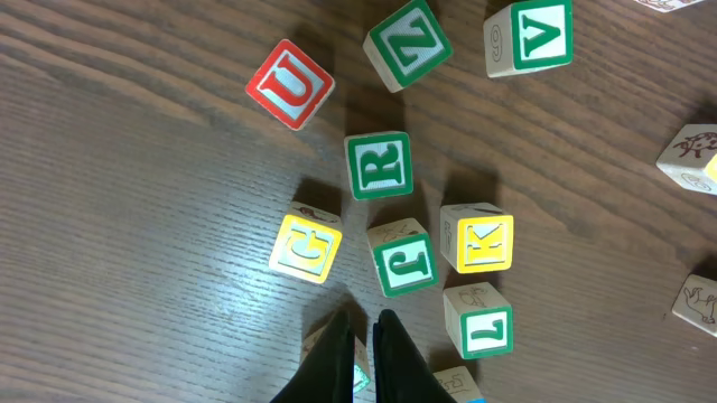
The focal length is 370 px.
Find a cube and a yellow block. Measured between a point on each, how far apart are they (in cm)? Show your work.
Cube: at (478, 311), depth ≈ 19.8 cm
Yellow block: at (484, 245), depth ≈ 18.9 cm
Gap across the image ≈ 3.7 cm
Depth gap = 19.8 - 18.9 = 0.9 cm
Straight-line distance = √(gap across the image² + depth gap²) = √(3.7² + 0.9²) = 3.8 cm
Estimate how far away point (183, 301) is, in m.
0.213
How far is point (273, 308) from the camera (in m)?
0.219
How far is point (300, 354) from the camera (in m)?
0.219
